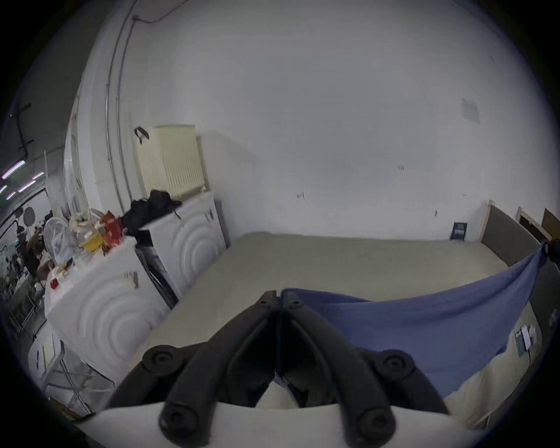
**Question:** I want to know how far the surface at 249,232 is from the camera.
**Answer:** 128.0 centimeters.

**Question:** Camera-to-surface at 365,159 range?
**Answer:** 83.8 centimeters.

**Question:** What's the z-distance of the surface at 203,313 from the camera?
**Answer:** 58.1 centimeters.

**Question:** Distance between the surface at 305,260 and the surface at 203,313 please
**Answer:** 56.7 centimeters.

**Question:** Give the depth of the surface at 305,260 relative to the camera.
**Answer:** 86.7 centimeters.

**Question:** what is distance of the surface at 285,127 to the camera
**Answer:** 87.9 centimeters.

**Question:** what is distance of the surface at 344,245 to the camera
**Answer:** 95.9 centimeters.

